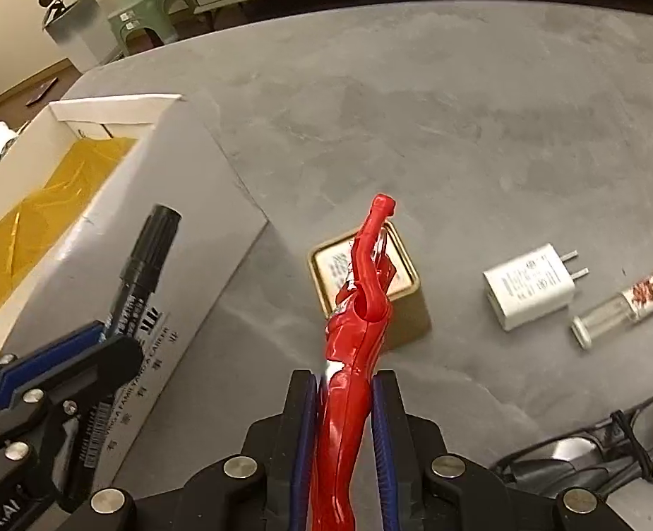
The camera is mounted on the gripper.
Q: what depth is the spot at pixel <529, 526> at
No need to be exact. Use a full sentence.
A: The z-distance from the camera to the spot at pixel <529, 526> is 6cm.
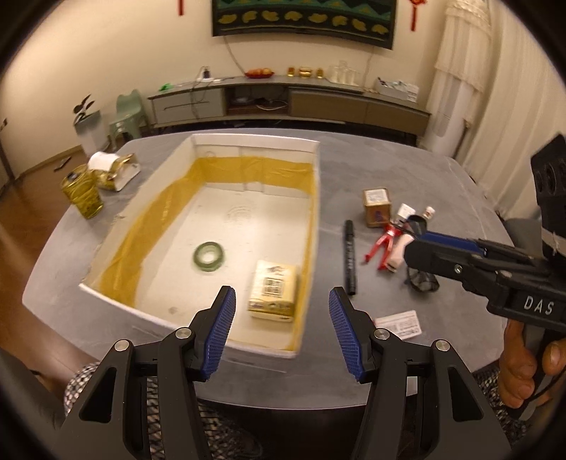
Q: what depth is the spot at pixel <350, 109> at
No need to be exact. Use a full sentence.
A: The z-distance from the camera to the spot at pixel <350, 109> is 136cm.
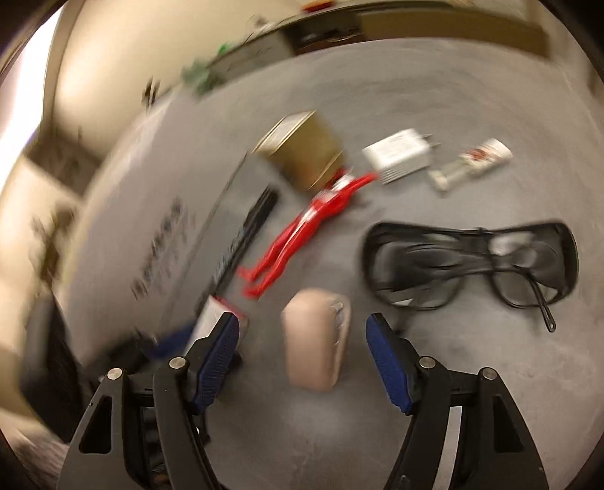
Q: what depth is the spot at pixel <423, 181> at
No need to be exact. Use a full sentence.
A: The z-distance from the camera to the spot at pixel <423, 181> is 15cm.
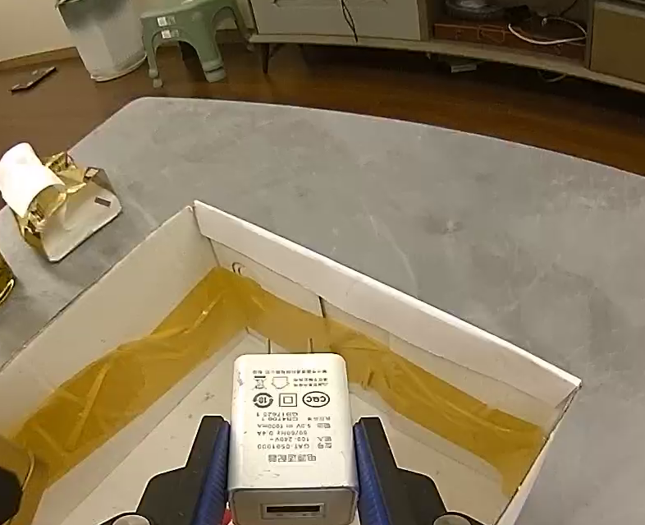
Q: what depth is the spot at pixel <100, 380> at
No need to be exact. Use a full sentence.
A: The z-distance from the camera to the spot at pixel <100, 380> is 26cm.
